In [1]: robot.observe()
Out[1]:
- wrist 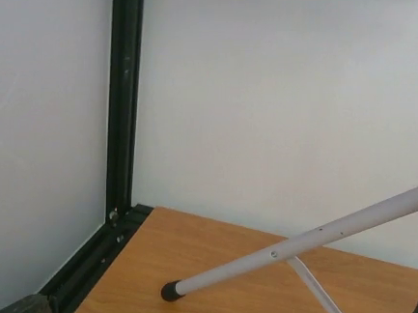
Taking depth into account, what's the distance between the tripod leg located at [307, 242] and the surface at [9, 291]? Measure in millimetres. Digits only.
304
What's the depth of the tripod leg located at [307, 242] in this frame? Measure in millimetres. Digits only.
263
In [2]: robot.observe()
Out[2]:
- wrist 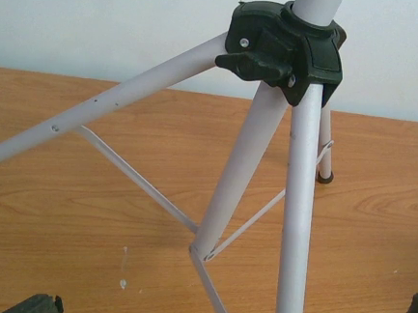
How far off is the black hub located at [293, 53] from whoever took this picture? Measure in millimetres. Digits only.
164
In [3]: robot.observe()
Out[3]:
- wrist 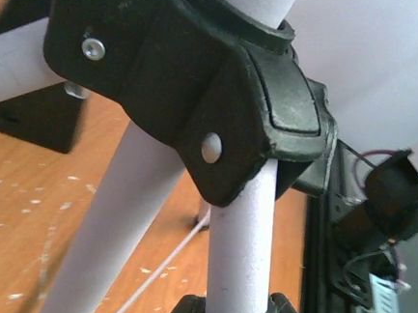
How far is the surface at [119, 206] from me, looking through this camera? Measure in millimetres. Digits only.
111
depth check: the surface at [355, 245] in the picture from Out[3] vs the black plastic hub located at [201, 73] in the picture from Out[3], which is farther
surface at [355, 245] in the picture from Out[3]
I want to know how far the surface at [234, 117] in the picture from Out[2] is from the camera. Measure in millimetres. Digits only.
528
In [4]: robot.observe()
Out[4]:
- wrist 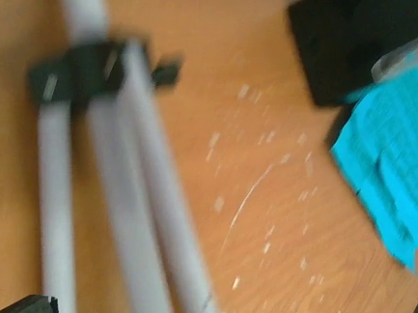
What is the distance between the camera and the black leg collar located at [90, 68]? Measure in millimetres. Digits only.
175
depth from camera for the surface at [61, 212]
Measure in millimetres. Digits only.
173
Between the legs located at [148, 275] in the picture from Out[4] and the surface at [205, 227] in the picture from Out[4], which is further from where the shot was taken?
surface at [205, 227] in the picture from Out[4]
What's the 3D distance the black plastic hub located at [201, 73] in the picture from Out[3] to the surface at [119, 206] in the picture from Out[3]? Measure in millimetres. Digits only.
49
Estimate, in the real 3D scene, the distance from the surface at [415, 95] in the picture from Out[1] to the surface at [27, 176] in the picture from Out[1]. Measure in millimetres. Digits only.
436
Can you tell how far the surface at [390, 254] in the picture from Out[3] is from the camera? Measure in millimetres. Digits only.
538
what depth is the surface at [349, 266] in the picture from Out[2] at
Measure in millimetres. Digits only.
400
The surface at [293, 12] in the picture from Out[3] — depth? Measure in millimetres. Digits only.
678
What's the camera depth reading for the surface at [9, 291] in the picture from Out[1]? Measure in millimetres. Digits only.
378
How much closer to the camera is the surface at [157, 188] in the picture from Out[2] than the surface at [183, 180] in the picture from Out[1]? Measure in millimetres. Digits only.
146
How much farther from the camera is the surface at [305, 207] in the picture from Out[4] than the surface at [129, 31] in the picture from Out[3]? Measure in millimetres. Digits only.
239
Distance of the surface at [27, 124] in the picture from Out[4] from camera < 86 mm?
nope
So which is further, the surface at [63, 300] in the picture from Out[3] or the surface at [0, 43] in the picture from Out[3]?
surface at [63, 300] in the picture from Out[3]
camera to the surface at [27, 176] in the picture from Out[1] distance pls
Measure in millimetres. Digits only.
374
